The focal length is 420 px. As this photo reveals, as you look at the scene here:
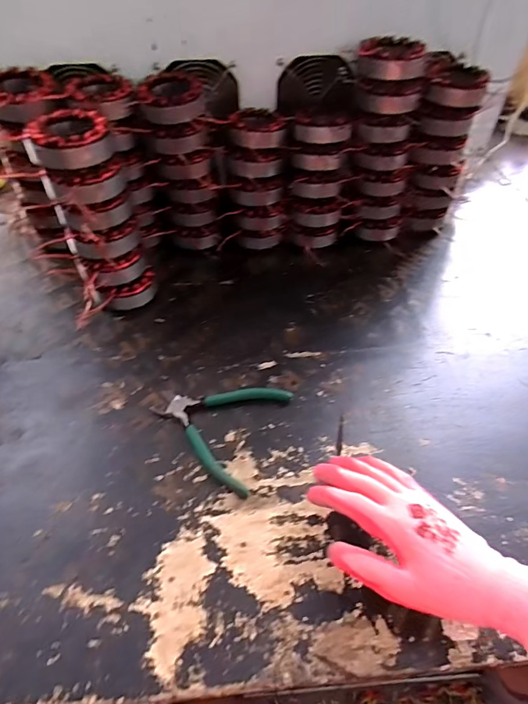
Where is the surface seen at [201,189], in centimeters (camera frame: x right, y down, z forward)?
(-8.9, -23.1, 59.7)

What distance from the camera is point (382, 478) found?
360 mm

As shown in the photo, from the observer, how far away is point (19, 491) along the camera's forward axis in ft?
1.346

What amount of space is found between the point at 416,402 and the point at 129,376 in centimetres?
34.5

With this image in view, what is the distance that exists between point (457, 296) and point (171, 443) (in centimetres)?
48.5

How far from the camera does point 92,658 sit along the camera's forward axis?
32.1cm

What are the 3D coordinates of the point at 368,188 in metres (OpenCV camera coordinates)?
(0.162, -0.254, 0.651)

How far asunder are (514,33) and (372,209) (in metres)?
0.295

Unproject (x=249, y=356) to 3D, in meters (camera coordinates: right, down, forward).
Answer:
(-0.019, 0.006, 0.536)

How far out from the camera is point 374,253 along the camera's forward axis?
690mm

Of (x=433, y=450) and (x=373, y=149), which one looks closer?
(x=433, y=450)

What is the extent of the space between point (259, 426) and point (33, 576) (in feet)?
0.807

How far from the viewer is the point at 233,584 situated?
35.8 cm

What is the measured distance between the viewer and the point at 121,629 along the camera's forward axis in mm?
334

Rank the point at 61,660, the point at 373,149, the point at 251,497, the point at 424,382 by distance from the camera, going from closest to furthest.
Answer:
the point at 61,660, the point at 251,497, the point at 424,382, the point at 373,149

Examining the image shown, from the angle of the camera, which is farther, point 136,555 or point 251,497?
point 251,497

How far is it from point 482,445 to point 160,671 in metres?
0.369

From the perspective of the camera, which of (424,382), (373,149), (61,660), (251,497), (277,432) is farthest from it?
(373,149)

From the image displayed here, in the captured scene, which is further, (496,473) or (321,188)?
(321,188)

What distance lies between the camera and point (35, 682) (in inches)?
12.21

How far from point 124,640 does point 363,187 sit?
2.089 feet

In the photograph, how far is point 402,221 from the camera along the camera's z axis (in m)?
0.705

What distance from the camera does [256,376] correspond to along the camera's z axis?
20.17 inches
